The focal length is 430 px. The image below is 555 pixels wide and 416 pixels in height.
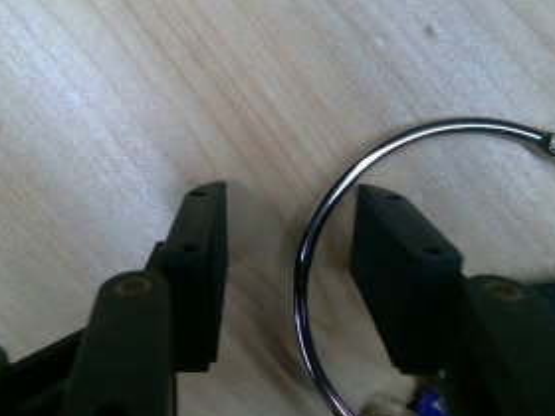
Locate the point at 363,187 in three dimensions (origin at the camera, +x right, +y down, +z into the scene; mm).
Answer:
(20, -5, 104)

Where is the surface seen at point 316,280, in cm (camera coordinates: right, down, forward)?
(1.0, 1.9, 11.2)

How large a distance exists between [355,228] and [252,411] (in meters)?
0.06

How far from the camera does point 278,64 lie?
0.326 ft

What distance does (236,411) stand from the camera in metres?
0.12

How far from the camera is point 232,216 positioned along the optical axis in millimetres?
107

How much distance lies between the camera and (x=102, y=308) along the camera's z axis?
60mm

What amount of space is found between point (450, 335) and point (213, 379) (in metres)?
0.07

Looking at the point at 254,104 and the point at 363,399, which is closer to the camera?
the point at 254,104

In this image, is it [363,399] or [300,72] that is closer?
[300,72]

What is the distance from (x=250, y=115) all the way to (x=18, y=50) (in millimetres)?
56

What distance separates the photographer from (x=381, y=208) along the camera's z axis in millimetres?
84

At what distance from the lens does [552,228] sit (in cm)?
11.2

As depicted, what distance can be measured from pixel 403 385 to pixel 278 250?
0.05m

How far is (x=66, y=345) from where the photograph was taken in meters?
0.06

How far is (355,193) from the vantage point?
0.353ft

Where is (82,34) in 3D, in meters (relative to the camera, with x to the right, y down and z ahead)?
(-0.045, -0.040, 0.096)

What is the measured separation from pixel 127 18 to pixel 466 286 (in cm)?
8.8

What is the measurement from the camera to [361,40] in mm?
99

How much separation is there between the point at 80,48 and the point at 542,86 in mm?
108
